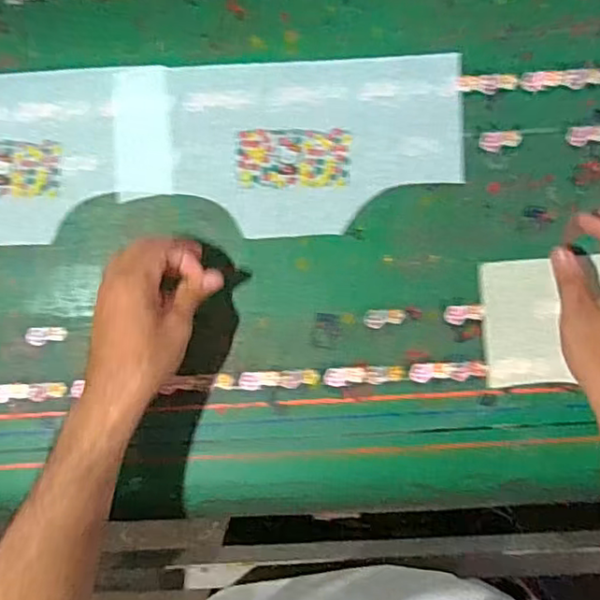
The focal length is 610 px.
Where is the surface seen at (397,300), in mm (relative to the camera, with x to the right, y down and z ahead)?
(88, 1, 546)

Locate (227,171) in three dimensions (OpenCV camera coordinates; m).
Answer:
(-0.065, -0.115, 0.549)

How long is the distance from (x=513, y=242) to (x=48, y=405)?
1.462 ft

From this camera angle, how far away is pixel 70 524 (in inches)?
16.30

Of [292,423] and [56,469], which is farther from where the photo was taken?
[292,423]

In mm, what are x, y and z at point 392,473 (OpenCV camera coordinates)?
(89, 165, 574)

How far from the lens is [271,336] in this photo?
549 millimetres

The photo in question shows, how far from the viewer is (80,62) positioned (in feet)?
1.850

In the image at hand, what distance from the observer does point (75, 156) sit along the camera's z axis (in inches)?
21.87

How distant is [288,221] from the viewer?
548 millimetres

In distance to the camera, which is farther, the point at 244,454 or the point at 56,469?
the point at 244,454

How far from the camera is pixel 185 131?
1.800ft

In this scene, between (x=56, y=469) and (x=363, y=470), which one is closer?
(x=56, y=469)

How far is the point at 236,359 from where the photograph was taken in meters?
0.548

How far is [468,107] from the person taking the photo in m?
0.546

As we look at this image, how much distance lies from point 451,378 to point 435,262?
10.5 cm

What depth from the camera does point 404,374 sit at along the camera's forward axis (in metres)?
0.546

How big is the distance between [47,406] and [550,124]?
520mm

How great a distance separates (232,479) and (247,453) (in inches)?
1.18

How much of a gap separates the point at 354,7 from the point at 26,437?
484mm

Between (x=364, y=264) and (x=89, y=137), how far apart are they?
0.274 m
